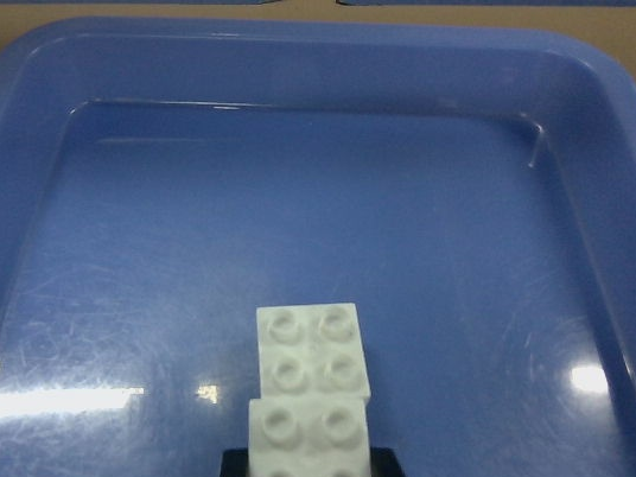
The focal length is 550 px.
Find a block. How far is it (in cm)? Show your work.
Position in the image: (310, 343)
Edge pixels: (258, 357), (363, 352)
Span in pixels = √((363 - 258)² + (357 - 352)²) = 105 px
Actual span ≈ 3.1 cm
Depth = focal length × actual span / span in pixels = 550 × 3.1 / 105 = 16.2 cm
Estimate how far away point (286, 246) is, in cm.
21.5
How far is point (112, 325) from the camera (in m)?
0.194
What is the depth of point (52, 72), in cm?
24.2
